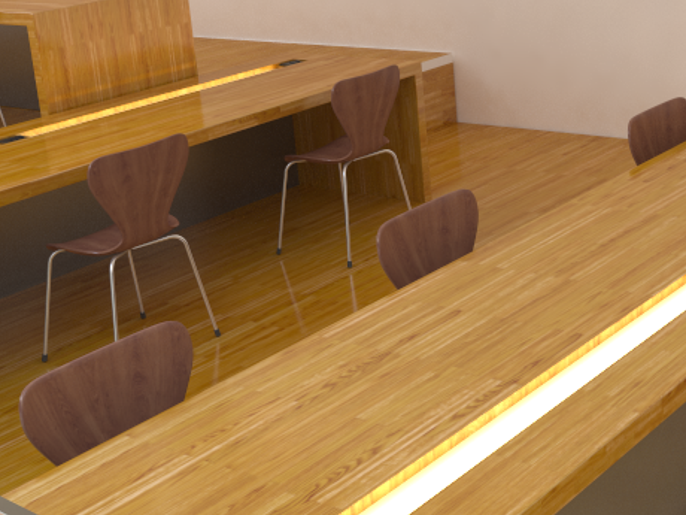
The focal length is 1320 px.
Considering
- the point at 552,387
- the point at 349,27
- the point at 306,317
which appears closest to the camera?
the point at 552,387

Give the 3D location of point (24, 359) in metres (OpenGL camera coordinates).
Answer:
(-1.01, -0.32, -4.40)

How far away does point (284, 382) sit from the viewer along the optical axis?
8.17 ft

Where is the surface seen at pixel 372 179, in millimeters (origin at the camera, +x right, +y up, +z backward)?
(129, 340, -5809)

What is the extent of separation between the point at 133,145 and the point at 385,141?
1068 mm

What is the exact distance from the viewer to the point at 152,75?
5.44m

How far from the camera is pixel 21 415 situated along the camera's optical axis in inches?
93.0

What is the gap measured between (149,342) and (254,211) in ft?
10.6

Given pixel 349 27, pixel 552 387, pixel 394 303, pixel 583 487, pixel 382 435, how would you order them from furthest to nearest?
pixel 349 27, pixel 394 303, pixel 552 387, pixel 382 435, pixel 583 487

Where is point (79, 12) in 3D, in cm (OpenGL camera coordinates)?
(-100, 93, -513)

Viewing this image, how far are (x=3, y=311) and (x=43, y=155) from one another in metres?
0.71

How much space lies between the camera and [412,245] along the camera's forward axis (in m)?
3.15

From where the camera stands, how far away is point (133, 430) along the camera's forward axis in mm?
2366

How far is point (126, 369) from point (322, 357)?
37 centimetres

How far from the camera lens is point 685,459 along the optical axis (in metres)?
2.40

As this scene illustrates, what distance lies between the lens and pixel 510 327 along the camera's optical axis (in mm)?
2629

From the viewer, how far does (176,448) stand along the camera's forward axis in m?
2.28

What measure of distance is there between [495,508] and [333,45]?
572 cm

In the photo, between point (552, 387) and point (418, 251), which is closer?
point (552, 387)

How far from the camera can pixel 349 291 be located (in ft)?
15.4

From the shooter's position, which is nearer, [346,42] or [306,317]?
[306,317]

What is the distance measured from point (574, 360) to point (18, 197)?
85.5 inches

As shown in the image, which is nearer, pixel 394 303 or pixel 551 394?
pixel 551 394
